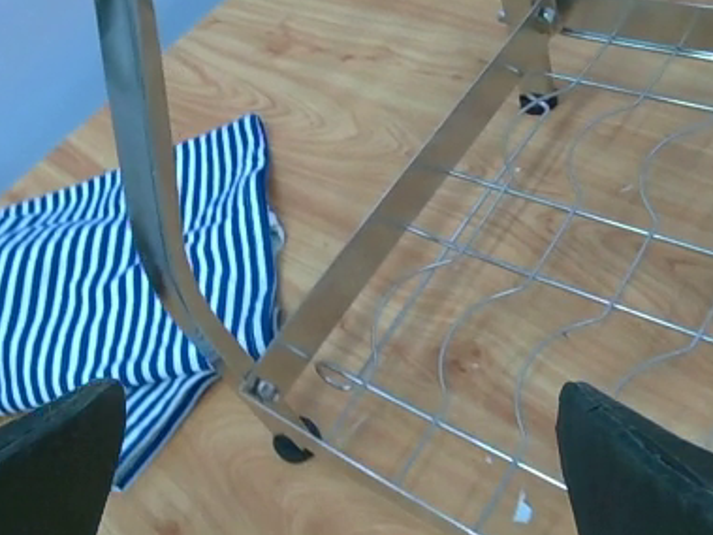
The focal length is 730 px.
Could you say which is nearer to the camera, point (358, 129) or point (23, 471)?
point (23, 471)

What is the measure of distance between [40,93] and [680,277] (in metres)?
0.55

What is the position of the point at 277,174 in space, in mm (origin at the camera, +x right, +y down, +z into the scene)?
(-53, -63, 502)

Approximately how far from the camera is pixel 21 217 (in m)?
0.53

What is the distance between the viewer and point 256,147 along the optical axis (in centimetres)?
51.3

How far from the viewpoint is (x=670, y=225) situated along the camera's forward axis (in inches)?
15.05

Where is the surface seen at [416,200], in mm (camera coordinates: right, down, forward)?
(30, -33, 370)

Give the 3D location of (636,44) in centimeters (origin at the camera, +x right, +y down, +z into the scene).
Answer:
(15.3, -12.2, 40.2)

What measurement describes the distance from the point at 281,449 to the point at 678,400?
0.621 ft

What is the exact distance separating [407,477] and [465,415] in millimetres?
41

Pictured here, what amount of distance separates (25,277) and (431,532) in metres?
0.30

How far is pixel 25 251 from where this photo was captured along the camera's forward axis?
470mm

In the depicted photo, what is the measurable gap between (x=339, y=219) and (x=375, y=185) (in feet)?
0.11

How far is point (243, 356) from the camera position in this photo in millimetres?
303

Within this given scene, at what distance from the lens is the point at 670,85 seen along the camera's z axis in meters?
0.44

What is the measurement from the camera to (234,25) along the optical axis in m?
0.64

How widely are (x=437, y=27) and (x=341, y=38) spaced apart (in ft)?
0.25

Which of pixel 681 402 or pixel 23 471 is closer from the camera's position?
pixel 23 471

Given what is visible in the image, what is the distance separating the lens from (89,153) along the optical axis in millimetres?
588

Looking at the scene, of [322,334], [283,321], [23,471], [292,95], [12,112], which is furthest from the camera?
[12,112]

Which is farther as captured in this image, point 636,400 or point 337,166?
point 337,166

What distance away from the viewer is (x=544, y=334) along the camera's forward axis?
0.37 metres

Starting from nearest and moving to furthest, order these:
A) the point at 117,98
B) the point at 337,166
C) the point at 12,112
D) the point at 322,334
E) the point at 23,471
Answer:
the point at 23,471, the point at 117,98, the point at 322,334, the point at 337,166, the point at 12,112
